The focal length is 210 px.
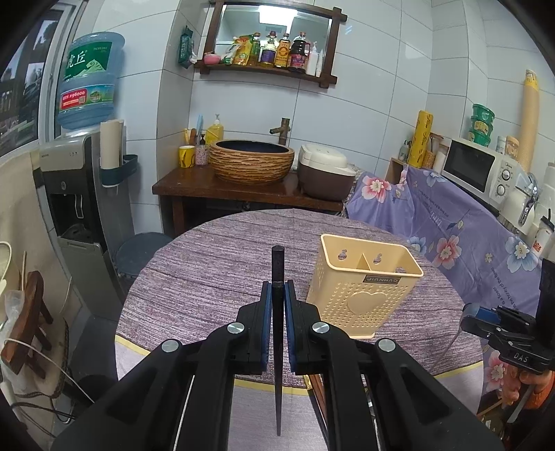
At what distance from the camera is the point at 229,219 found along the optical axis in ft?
1.903

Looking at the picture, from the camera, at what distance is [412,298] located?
403 millimetres

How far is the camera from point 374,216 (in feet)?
2.706

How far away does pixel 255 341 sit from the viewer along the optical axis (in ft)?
0.234

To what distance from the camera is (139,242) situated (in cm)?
81.0

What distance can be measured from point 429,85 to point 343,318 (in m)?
1.607

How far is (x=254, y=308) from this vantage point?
0.300 feet

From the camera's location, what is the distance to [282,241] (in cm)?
52.9

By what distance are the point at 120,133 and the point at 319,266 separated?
72.9 centimetres

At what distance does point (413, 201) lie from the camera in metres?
0.982

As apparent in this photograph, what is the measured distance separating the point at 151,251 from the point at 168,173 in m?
0.372

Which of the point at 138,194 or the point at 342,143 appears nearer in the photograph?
the point at 138,194

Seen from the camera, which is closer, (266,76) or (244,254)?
(244,254)

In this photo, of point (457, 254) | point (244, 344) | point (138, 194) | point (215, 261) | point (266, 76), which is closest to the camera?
point (244, 344)

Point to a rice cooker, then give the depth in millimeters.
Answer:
[324, 173], 751 millimeters

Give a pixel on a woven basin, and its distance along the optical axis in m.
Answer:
(252, 161), 0.764 m

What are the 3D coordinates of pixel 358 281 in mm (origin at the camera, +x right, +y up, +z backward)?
(94, -58, -234)

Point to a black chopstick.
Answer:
(278, 333)

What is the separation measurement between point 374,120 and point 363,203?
665 millimetres

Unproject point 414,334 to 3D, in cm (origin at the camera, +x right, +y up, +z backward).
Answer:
(26.4, -19.7, -31.7)
